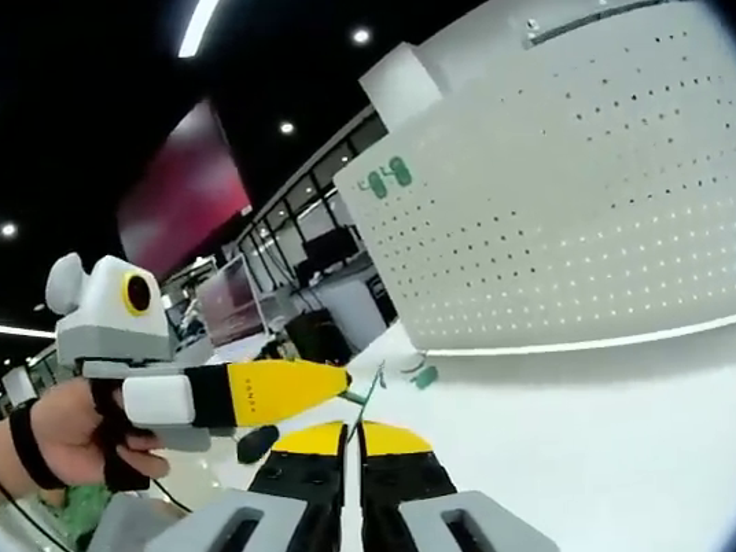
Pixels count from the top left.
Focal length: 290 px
Nearer to camera: the point at column 253, row 231, or the point at column 431, row 69? Looks like the point at column 431, row 69.
Which of the point at column 562, row 235 and the point at column 364, row 306 is the camera farther from? It's the point at column 364, row 306.
Which is at a greater distance from the camera, the point at column 220, row 201 or the point at column 269, row 441? The point at column 220, row 201, by depth.
Roughly how far is the point at column 562, row 235 from the point at column 269, row 441 in the actual scene? About 0.55 m apart.
What's the camera's distance to the point at column 423, row 76? Estimated at 2.19 m.
